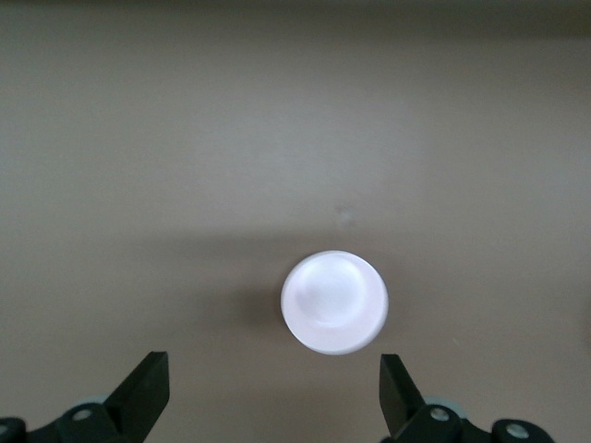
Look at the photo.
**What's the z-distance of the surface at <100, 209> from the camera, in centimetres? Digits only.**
43

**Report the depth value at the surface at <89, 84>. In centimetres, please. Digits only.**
42

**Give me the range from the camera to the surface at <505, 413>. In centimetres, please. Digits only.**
48

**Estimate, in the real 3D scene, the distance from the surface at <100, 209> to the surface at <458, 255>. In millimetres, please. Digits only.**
451

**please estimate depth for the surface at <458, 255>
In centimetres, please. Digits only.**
46

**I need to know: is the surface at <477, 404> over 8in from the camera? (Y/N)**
Y.

